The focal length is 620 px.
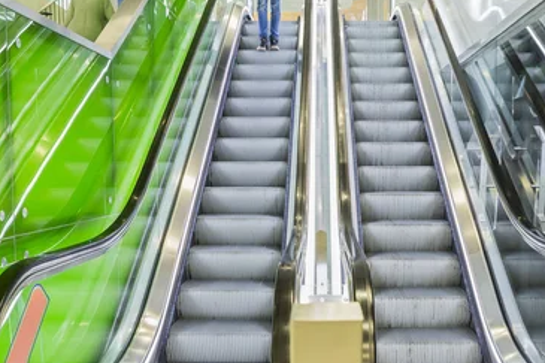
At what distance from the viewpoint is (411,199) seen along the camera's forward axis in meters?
5.29

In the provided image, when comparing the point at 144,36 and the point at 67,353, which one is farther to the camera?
the point at 144,36

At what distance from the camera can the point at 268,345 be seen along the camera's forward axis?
163 inches

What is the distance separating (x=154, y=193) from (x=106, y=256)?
845mm

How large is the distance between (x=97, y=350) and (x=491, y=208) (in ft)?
9.61

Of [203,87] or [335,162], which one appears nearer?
[335,162]

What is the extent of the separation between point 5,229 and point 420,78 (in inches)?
199

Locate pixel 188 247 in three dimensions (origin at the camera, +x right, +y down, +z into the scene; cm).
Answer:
(-66, 52, 499)

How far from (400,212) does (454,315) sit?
1203 millimetres

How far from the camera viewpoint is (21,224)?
10.2 ft

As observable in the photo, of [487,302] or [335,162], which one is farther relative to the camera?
[335,162]

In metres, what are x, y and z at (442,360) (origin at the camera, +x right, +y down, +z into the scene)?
(1.12, 1.18, 4.02)

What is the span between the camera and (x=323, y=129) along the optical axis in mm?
5851

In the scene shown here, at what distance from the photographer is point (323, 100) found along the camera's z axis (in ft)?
20.7

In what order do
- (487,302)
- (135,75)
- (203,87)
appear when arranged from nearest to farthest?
(487,302)
(135,75)
(203,87)

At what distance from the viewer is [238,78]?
7.54 meters

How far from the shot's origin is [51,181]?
136 inches

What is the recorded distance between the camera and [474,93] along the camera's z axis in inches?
243

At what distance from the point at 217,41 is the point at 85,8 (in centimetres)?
253

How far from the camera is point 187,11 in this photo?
266 inches

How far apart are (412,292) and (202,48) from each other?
359 centimetres

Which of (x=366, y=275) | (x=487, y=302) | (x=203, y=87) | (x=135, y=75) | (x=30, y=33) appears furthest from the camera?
(x=203, y=87)

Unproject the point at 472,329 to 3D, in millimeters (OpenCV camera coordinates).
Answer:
(1401, 1035, 4259)
